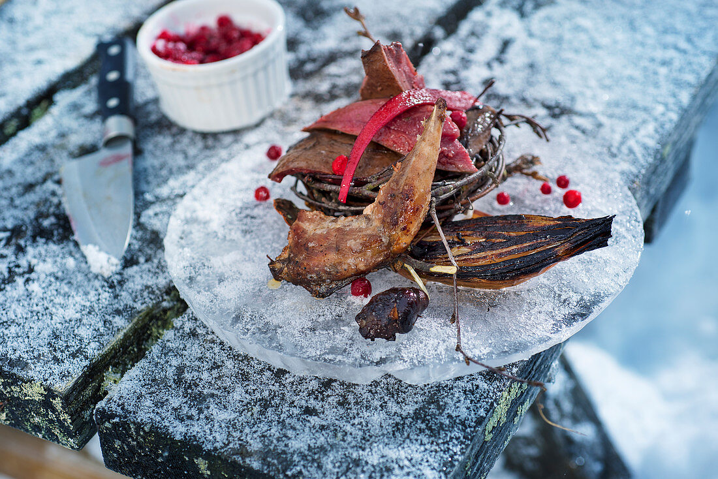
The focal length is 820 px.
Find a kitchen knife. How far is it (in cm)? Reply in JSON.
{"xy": [106, 167], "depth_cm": 49.9}
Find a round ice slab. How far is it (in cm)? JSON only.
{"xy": [329, 327], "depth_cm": 39.0}
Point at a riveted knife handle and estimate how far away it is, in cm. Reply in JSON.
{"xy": [116, 88], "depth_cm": 53.8}
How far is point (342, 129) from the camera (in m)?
0.41
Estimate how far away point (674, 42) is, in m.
0.59
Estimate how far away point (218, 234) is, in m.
0.44
